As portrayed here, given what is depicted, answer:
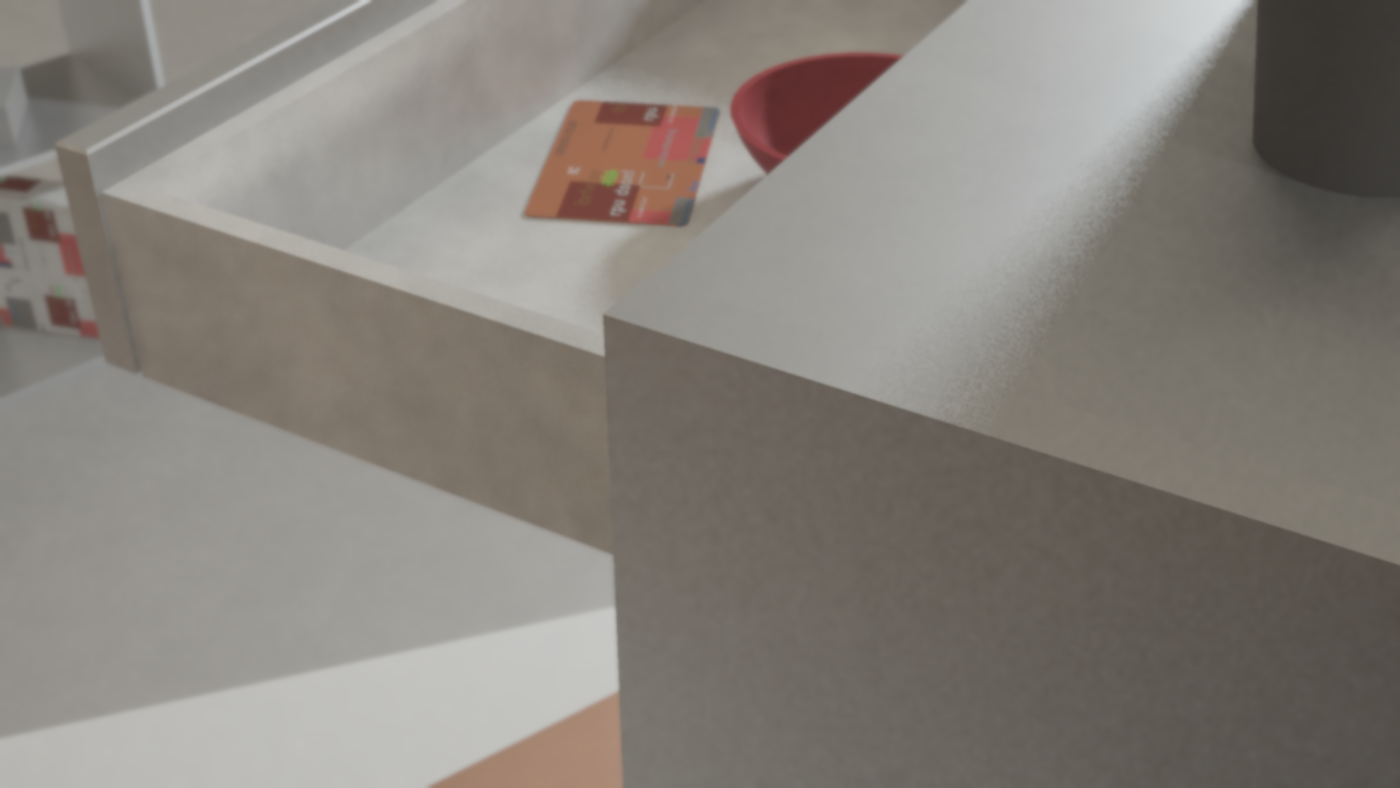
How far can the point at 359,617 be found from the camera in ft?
6.669

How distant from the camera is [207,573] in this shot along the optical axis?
209.6cm

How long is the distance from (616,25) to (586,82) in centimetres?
2.6

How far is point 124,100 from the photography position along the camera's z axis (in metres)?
2.390

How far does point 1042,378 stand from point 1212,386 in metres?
0.033

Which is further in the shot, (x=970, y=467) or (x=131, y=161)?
(x=131, y=161)

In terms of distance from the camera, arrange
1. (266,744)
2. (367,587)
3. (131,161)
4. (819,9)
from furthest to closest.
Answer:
(367,587) > (266,744) > (819,9) > (131,161)

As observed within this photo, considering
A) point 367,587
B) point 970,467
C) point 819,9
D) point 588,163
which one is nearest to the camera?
point 970,467

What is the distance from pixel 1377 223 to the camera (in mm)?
399

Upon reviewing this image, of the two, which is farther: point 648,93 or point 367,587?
point 367,587

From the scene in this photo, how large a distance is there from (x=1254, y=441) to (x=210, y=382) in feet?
0.951

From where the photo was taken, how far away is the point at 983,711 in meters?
0.371

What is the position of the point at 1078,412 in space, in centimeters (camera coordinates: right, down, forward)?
(7.2, 0.4, 34.0)

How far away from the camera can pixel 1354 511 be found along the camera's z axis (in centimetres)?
31.5

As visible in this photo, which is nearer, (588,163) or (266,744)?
(588,163)

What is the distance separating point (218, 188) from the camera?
506mm

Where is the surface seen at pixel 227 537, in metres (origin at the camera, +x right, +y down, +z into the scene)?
(-0.567, 0.172, 2.150)

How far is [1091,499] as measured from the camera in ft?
1.080

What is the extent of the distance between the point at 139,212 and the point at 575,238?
0.475 ft

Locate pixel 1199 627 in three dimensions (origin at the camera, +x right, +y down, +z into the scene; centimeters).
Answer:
(9.2, 4.3, 33.1)

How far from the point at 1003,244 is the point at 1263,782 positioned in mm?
125

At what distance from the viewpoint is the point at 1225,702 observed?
33.7 cm

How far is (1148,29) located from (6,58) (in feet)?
10.360
